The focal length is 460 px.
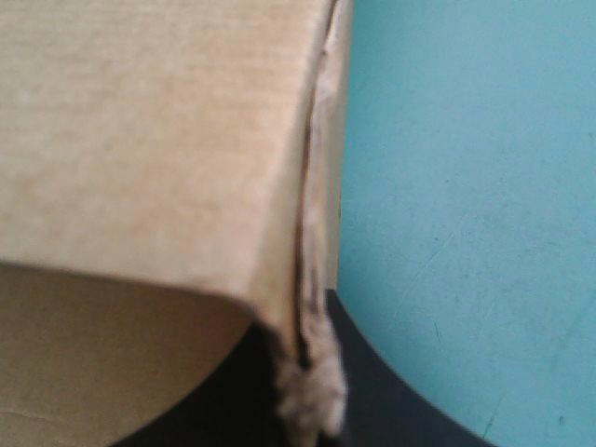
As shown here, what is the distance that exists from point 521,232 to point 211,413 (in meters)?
0.263

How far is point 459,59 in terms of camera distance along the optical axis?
32.4cm

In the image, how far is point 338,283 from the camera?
292 millimetres

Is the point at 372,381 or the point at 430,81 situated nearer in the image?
the point at 372,381

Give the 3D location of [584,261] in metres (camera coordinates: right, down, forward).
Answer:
(0.168, 0.035, 0.272)

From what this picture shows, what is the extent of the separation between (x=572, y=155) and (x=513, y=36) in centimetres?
9.4

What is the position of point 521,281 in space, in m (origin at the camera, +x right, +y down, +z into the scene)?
(0.133, 0.047, 0.274)

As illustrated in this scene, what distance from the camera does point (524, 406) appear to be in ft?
0.838

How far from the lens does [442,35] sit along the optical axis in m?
0.331

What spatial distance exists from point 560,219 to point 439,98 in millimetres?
109

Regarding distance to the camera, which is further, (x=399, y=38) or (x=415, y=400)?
(x=399, y=38)

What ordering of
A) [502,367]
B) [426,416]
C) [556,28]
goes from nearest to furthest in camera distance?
[426,416], [502,367], [556,28]

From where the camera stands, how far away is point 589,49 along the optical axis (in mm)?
309

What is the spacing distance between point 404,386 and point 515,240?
0.234m

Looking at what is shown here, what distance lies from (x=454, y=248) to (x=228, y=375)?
234 millimetres

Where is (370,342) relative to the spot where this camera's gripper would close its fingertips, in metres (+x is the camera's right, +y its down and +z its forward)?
(0.043, 0.053, 0.157)

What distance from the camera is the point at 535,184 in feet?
0.949

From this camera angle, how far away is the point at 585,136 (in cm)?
29.3

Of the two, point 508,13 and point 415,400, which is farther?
point 508,13

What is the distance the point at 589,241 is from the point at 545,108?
3.53 inches

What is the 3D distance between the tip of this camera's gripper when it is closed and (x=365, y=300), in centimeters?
17.2

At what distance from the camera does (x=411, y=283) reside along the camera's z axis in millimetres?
285

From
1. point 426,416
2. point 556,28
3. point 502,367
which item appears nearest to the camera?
point 426,416

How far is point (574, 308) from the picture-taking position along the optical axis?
0.265 metres

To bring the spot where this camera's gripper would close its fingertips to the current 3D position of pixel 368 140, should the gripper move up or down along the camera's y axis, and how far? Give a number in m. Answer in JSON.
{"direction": "up", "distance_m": 0.075}

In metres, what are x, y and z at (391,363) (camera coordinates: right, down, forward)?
(0.056, 0.096, 0.273)

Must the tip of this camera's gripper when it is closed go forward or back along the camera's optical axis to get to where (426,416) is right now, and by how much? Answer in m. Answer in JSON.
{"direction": "back", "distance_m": 0.054}
